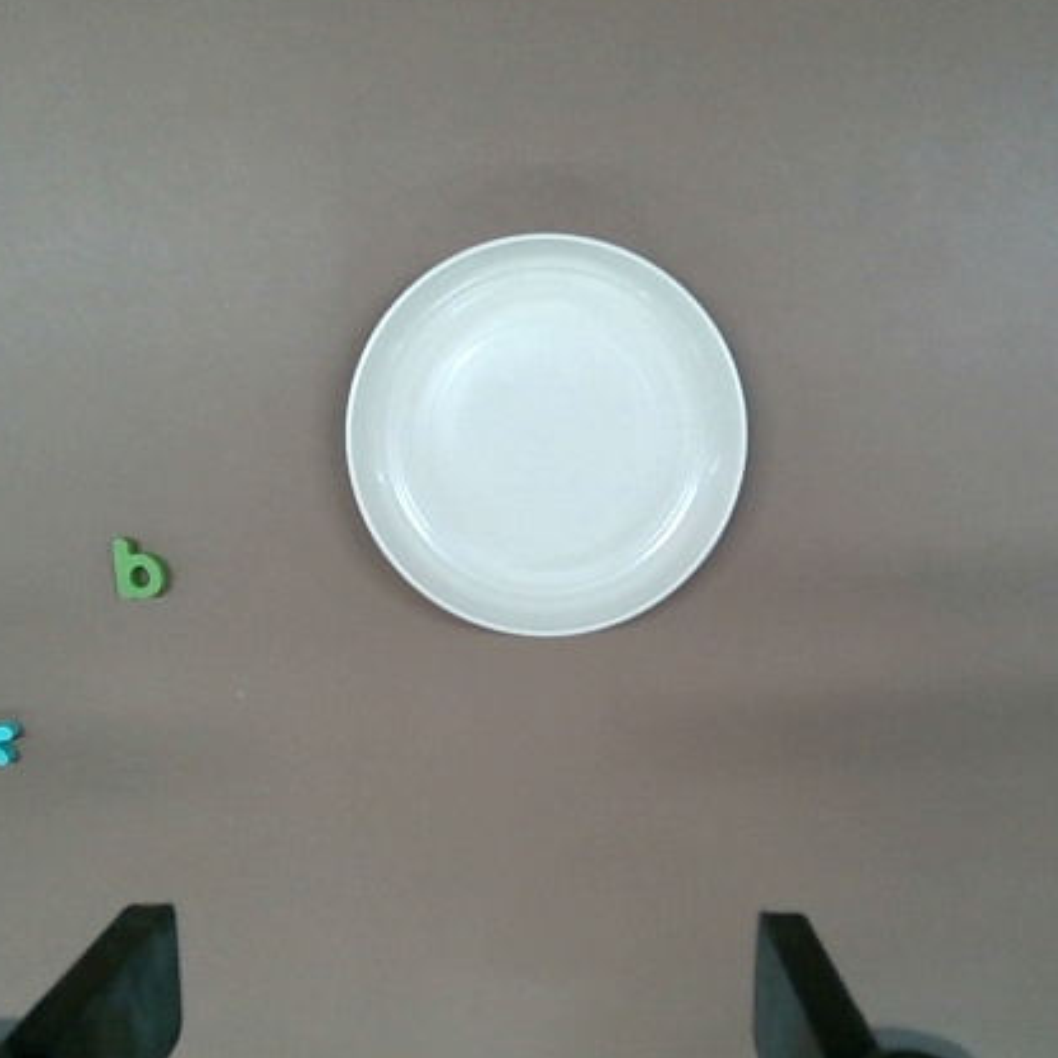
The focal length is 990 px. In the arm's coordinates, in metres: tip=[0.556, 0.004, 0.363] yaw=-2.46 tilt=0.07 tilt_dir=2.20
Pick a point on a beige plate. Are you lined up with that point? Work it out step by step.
Beige plate: pixel (548, 436)
Spot straight below the gripper: (515, 566)
Offset right in the picture ≈ 0.018 m
Offset up in the picture ≈ 0.068 m
Picture right, in the arm's axes = (cos(yaw), sin(yaw)) = (cos(-2.46), sin(-2.46)) = (-0.777, -0.630)
Picture up, in the arm's axes = (-sin(yaw), cos(yaw)) = (0.630, -0.777)
Move = offset right × picture right + offset up × picture up = 0.018 × (-0.777, -0.630) + 0.068 × (0.630, -0.777) = (0.029, -0.064) m
New position = tip + move = (0.556, 0.004) + (0.029, -0.064) = (0.585, -0.060) m
Distance to move = √(0.029² + (-0.064)²) = 0.070 m
Lined up (within 0.02 m)? 0.070 ≥ 0.02, so no
